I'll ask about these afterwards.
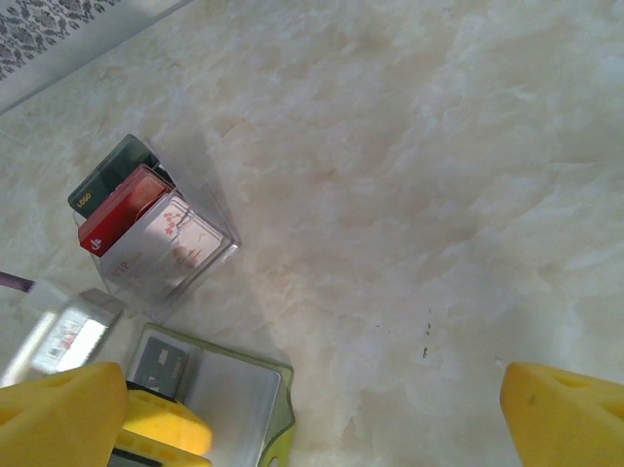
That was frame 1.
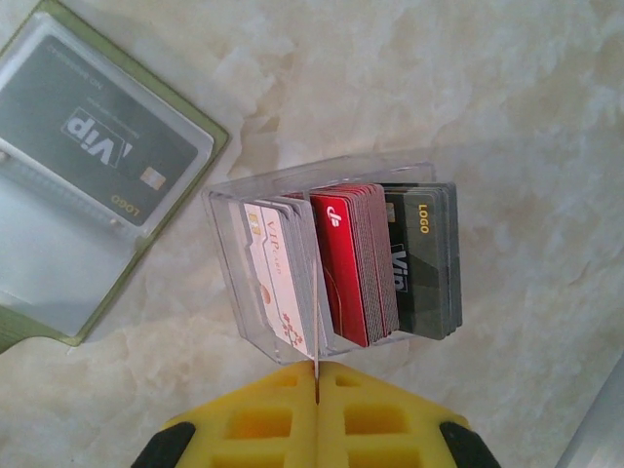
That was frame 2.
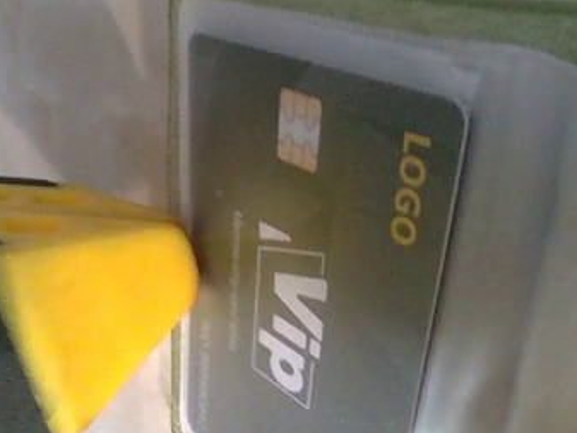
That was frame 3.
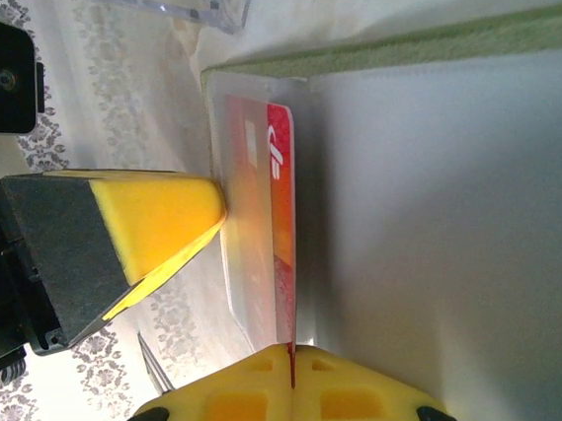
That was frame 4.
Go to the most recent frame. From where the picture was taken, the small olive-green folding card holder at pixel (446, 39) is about 5.5 centimetres away.
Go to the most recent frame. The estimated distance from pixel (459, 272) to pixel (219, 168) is 9.9 centimetres.
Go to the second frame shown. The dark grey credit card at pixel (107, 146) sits 19.6 centimetres from the camera.
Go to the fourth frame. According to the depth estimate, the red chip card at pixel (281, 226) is 9.2 centimetres from the camera.
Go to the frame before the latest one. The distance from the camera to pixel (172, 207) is 13.4 centimetres.
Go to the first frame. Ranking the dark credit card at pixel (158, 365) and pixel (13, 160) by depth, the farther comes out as pixel (13, 160).
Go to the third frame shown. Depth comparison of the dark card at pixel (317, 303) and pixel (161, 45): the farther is pixel (161, 45).
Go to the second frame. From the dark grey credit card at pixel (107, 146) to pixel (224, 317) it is 12.5 centimetres.
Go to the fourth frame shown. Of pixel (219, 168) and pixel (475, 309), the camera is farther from pixel (219, 168).
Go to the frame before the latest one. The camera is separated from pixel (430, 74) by 8.5 centimetres.
